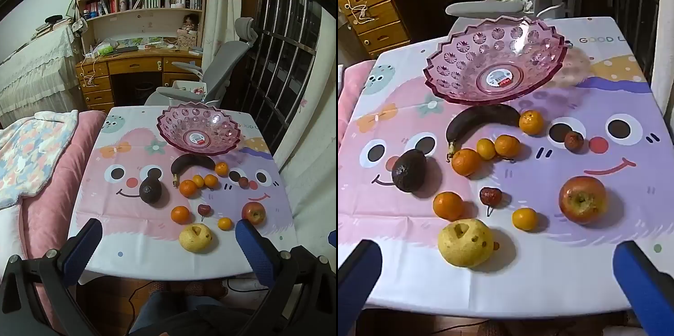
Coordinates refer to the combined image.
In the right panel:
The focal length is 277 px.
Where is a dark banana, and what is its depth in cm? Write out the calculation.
Pixel: (481, 120)
Edges: (445, 136), (514, 108)
Apparent span = √((514 - 445)² + (136 - 108)²) = 74 px
True span ≈ 12.8 cm
Distance from the camera = focal length · true span / apparent span = 277 · 12.8 / 74 = 47.9 cm
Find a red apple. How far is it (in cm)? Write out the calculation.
Pixel: (583, 200)
Edges: (583, 176), (583, 223)
Apparent span = 223 - 176 = 47 px
True span ≈ 6.1 cm
Distance from the camera = focal length · true span / apparent span = 277 · 6.1 / 47 = 36.0 cm
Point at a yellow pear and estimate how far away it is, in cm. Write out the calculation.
Pixel: (465, 242)
Edges: (438, 247), (493, 240)
Apparent span = √((493 - 438)² + (247 - 240)²) = 55 px
True span ≈ 7.1 cm
Distance from the camera = focal length · true span / apparent span = 277 · 7.1 / 55 = 35.8 cm
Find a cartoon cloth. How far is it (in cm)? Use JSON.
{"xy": [587, 271], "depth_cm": 33.2}
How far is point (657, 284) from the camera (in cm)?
8.1
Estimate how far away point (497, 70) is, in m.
0.564
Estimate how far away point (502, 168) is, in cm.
44.0
